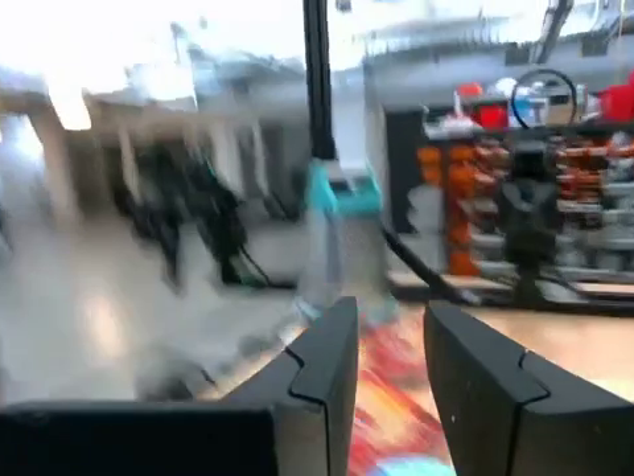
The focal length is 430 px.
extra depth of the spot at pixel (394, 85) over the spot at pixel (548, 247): 4.02 m.
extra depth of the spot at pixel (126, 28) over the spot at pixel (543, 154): 3.24 m.
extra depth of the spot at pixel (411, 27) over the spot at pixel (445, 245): 1.65 m.
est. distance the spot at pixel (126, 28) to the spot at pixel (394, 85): 2.67 m.
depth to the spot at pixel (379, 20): 4.42 m.
